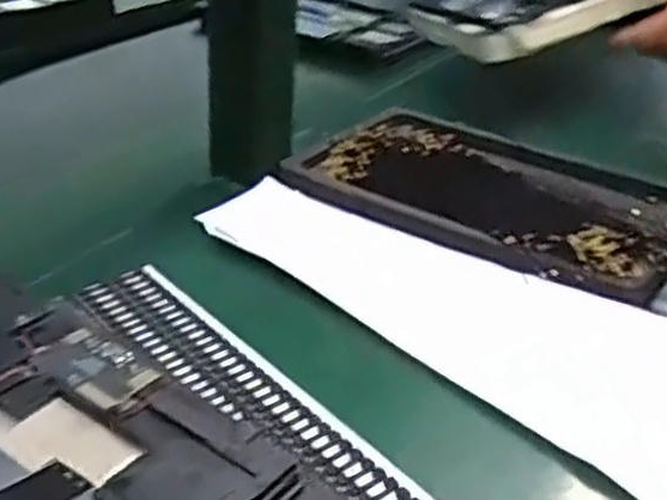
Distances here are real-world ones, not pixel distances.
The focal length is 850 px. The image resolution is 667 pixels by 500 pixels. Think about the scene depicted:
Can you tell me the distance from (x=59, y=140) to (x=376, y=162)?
45.9cm

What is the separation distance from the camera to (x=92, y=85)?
894 millimetres

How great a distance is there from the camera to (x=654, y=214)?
0.550 m

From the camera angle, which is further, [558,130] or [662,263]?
[558,130]

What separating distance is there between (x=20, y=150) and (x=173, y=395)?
726 millimetres

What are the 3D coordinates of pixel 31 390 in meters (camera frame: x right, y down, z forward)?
(-0.089, 0.041, 0.252)

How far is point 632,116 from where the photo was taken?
76.1cm

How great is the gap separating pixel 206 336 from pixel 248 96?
0.184 m

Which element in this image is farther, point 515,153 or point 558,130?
point 558,130

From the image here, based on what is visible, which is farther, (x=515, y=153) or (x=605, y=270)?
(x=515, y=153)

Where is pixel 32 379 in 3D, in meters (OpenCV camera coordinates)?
(-0.090, 0.039, 0.255)

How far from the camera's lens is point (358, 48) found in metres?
0.862

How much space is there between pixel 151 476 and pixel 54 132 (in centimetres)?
75.0

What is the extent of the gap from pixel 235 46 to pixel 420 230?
16.2 centimetres

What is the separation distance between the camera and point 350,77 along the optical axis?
2.883 ft

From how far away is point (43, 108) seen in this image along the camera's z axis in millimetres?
896

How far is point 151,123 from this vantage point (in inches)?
35.92

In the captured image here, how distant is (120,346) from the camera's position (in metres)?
0.269

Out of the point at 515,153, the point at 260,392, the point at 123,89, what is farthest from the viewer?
the point at 123,89

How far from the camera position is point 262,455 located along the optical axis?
23.3 cm

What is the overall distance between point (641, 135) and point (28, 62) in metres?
0.617

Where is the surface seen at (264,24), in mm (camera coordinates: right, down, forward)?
(-43, -139, 525)

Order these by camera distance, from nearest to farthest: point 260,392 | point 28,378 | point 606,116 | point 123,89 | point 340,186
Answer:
point 28,378 → point 260,392 → point 340,186 → point 606,116 → point 123,89
